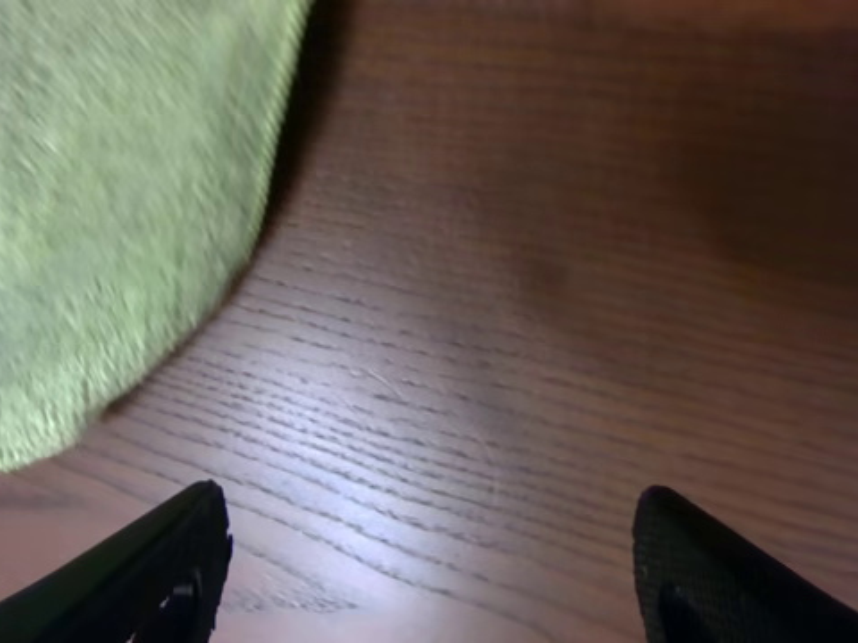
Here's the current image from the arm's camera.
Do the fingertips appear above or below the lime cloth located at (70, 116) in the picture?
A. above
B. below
B
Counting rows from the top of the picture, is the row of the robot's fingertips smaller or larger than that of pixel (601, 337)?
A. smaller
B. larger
B
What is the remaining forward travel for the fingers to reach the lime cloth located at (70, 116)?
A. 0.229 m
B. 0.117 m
B
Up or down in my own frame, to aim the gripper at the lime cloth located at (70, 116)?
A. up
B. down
A
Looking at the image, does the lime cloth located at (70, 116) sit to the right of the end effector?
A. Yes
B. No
B
